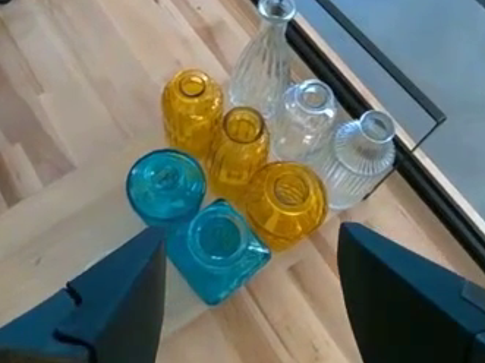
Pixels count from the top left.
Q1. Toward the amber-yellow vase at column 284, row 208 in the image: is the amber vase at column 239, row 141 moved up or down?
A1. down

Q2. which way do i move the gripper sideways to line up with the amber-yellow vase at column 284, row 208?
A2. right

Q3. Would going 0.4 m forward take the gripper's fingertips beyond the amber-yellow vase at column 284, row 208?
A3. yes

